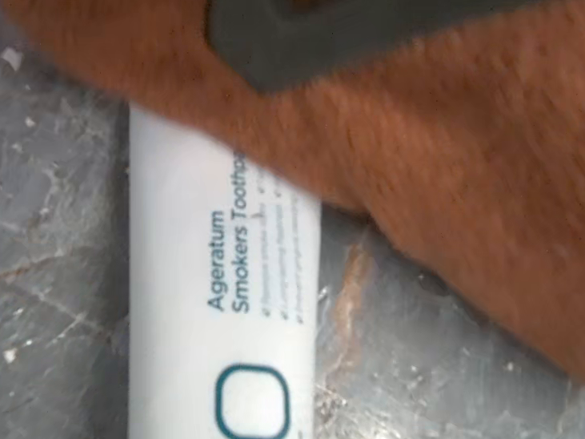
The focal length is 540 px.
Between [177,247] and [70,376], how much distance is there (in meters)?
0.034

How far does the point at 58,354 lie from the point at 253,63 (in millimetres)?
62

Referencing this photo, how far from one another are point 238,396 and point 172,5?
0.202 ft

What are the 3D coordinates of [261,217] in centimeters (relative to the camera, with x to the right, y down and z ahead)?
(-0.6, 0.0, 9.5)

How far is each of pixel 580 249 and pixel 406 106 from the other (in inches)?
1.52

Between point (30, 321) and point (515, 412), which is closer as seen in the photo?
point (30, 321)

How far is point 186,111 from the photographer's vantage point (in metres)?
0.100

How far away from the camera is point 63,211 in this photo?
10.5 cm

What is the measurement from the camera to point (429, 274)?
136mm

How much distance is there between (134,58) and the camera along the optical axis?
0.320 ft

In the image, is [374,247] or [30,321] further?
[374,247]

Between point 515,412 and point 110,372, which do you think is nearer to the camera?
point 110,372

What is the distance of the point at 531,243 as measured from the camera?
0.106m

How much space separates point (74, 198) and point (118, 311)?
0.079ft

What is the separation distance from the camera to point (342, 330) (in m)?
0.122

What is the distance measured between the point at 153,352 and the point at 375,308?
0.061 m

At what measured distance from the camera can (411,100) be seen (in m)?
0.099

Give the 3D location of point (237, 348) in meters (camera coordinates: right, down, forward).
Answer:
(-0.009, 0.019, 0.083)

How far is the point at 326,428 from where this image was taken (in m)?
0.114

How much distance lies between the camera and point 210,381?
7.9cm

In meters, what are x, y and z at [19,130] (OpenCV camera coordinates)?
(-0.057, -0.017, 0.107)
